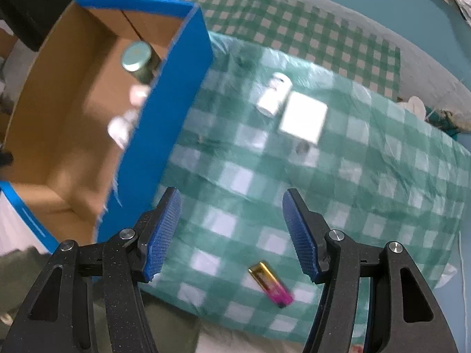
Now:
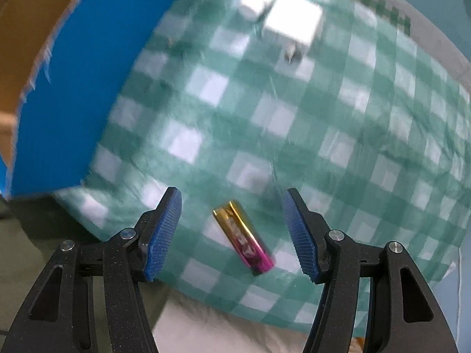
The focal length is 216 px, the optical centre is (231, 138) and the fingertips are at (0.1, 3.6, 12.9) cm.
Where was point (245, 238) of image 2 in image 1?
[272, 284]
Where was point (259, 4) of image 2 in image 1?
[275, 105]
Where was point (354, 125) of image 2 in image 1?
[349, 195]
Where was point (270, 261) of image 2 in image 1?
[291, 297]
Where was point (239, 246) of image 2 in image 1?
[268, 290]
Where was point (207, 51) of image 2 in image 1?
[233, 148]
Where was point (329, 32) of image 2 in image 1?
[331, 118]
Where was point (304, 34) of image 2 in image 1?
[311, 134]
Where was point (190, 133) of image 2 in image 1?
[226, 216]
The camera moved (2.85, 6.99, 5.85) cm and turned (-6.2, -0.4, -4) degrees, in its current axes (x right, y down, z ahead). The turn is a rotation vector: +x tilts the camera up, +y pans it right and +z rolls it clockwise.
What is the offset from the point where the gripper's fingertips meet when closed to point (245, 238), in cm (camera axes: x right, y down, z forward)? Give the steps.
In image 1: (272, 284)
Lens distortion: too large to triangulate
Depth ≈ 17.7 cm
Right of the camera ≈ 1.2 cm
Down from the camera ≈ 9.0 cm
Offset = (right, down, depth) − fingertips = (1.2, 9.0, 17.7) − (0.1, 3.6, 12.9) = (1.1, 5.4, 4.8) cm
Between the fingers? no
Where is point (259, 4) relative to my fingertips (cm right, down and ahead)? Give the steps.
In image 1: (275, 105)
Lens distortion: too large to triangulate
Depth ≈ 18.0 cm
Right of the camera ≈ 2.8 cm
Down from the camera ≈ -13.1 cm
Offset = (right, down, depth) − fingertips = (2.8, -13.1, 18.0) − (0.1, 3.6, 12.9) = (2.7, -16.7, 5.1) cm
Between the fingers? no
